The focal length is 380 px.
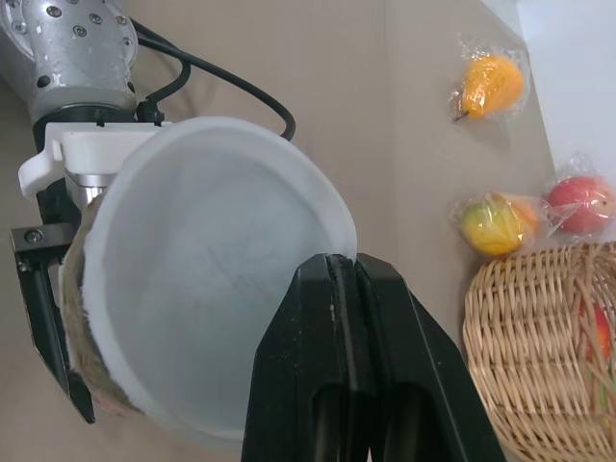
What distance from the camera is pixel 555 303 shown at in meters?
0.304

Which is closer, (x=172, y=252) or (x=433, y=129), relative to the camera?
(x=172, y=252)

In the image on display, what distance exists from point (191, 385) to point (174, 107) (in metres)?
0.216

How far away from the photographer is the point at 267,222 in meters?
0.106

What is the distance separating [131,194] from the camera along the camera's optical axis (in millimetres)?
75

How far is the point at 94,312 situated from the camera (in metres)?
0.070

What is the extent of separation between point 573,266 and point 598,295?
1.50 inches

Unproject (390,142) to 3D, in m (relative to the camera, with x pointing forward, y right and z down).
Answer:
(0.382, 0.082, -0.091)

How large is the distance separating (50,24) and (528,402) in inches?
15.60

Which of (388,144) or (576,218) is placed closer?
(388,144)

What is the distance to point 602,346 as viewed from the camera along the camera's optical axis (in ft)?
0.934

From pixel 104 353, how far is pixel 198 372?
0.027m

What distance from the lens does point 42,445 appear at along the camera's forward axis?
0.561 ft

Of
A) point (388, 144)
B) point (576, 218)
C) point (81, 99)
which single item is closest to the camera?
point (81, 99)

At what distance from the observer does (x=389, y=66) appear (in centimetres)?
42.3

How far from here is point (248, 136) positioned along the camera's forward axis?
0.091m

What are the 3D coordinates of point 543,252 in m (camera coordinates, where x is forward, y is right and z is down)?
(0.360, 0.224, 0.019)

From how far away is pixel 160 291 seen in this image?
3.69 inches

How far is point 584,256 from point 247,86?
30.8 cm

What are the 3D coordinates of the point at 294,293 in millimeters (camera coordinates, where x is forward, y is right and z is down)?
(78, -3, 12)

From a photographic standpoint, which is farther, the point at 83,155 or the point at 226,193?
the point at 83,155

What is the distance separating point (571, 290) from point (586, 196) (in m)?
0.280

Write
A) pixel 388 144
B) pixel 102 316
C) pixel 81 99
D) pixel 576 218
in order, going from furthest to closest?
1. pixel 576 218
2. pixel 388 144
3. pixel 81 99
4. pixel 102 316
